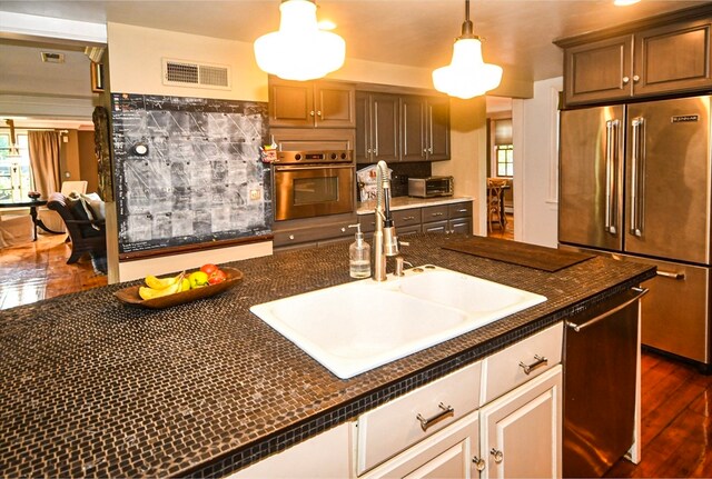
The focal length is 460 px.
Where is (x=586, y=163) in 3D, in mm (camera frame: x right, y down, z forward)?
(1640, -537, 3293)

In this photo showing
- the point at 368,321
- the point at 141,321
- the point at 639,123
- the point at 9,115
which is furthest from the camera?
the point at 9,115

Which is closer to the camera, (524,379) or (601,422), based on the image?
(524,379)

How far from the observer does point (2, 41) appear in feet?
11.2

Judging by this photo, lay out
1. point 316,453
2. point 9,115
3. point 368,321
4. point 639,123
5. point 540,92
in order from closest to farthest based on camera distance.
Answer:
point 316,453 < point 368,321 < point 639,123 < point 540,92 < point 9,115

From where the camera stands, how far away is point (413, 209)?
181 inches

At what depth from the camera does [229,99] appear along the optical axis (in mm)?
3240

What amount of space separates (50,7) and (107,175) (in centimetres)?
102

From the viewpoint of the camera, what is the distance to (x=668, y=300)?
9.70 ft

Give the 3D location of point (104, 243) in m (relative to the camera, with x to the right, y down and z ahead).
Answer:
(-3.48, 0.06, 6.41)

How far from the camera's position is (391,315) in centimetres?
164

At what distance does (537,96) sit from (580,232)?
2.20 meters

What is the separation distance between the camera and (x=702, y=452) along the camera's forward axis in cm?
207

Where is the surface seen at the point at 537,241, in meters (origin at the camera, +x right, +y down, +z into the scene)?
(2.02, 0.02, 5.14)

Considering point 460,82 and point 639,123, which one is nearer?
point 460,82

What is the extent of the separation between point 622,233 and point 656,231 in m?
0.21

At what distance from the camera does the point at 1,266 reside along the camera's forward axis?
22.2 ft

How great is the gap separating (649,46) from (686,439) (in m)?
2.29

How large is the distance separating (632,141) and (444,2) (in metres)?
1.52

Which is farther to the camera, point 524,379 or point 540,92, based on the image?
point 540,92

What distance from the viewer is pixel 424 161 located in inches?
214

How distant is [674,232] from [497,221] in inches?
242

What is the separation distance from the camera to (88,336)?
1268mm
